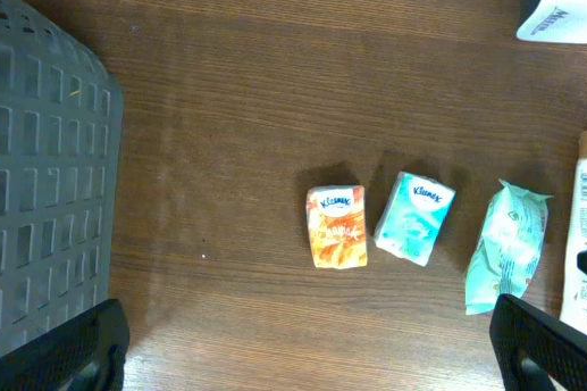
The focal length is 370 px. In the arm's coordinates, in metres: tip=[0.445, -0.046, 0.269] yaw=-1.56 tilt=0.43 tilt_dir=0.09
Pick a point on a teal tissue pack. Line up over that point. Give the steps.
Teal tissue pack: at (420, 198)
Going straight down, the gripper lands at: (321, 217)
Error right in the image ≈ 0.090 m
Error up in the image ≈ 0.018 m
Image right, in the arm's axes = (cos(yaw), sin(yaw)) = (cos(-1.56), sin(-1.56)) = (0.011, -1.000)
Image up, in the arm's axes = (-sin(yaw), cos(yaw)) = (1.000, 0.011)
Move = error right * image right + error up * image up = 0.090 * (0.011, -1.000) + 0.018 * (1.000, 0.011) = (0.019, -0.090) m
Goal = tip + move = (0.445, -0.046) + (0.019, -0.090) = (0.464, -0.136) m
Length of the move = sqrt(0.019^2 + (-0.090)^2) = 0.092 m
Lined up before moving (within 0.02 m)? 0.092 >= 0.02, so no
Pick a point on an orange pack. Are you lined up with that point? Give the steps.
Orange pack: at (335, 202)
Going straight down, the gripper lands at: (321, 217)
Error right in the image ≈ 0.012 m
Error up in the image ≈ 0.013 m
Image right, in the arm's axes = (cos(yaw), sin(yaw)) = (cos(-1.56), sin(-1.56)) = (0.011, -1.000)
Image up, in the arm's axes = (-sin(yaw), cos(yaw)) = (1.000, 0.011)
Move = error right * image right + error up * image up = 0.012 * (0.011, -1.000) + 0.013 * (1.000, 0.011) = (0.013, -0.012) m
Goal = tip + move = (0.445, -0.046) + (0.013, -0.012) = (0.458, -0.058) m
Length of the move = sqrt(0.013^2 + (-0.012)^2) = 0.018 m
Lined up (within 0.02 m)? 0.018 < 0.02, so yes
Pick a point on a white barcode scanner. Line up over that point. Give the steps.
White barcode scanner: at (575, 11)
Going straight down, the gripper lands at: (321, 217)
Error right in the image ≈ 0.208 m
Error up in the image ≈ 0.175 m
Image right, in the arm's axes = (cos(yaw), sin(yaw)) = (cos(-1.56), sin(-1.56)) = (0.011, -1.000)
Image up, in the arm's axes = (-sin(yaw), cos(yaw)) = (1.000, 0.011)
Move = error right * image right + error up * image up = 0.208 * (0.011, -1.000) + 0.175 * (1.000, 0.011) = (0.177, -0.206) m
Goal = tip + move = (0.445, -0.046) + (0.177, -0.206) = (0.622, -0.252) m
Length of the move = sqrt(0.177^2 + (-0.206)^2) = 0.272 m
Lined up before moving (within 0.02 m)? 0.272 >= 0.02, so no
